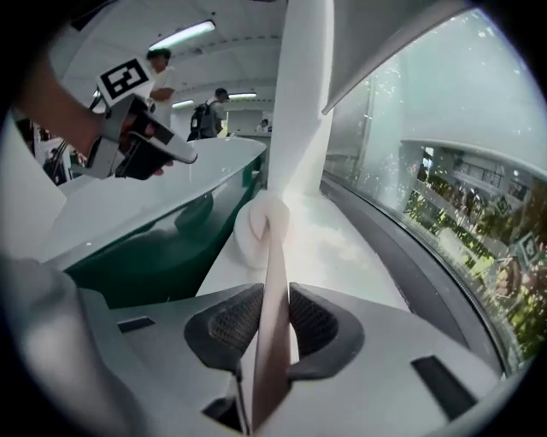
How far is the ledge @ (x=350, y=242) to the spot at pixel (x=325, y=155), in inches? 13.2 inches.
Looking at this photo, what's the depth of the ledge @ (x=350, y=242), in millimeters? 241 millimeters.
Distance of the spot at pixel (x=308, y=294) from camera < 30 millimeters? No.
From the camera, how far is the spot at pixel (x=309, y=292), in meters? 0.084 meters.
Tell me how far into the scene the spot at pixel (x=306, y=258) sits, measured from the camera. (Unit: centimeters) 19.9 centimeters.
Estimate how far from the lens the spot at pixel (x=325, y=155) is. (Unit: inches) 16.8 inches.
